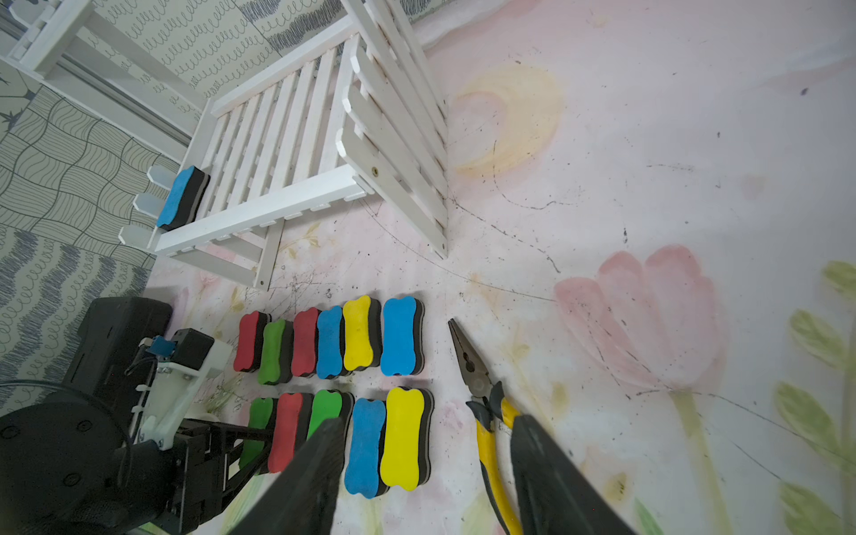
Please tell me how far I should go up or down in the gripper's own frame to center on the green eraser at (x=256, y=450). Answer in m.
down 0.22 metres
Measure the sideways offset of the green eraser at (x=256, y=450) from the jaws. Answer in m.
left 0.18 metres
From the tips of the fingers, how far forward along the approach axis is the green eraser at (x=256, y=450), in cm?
about 14 centimetres
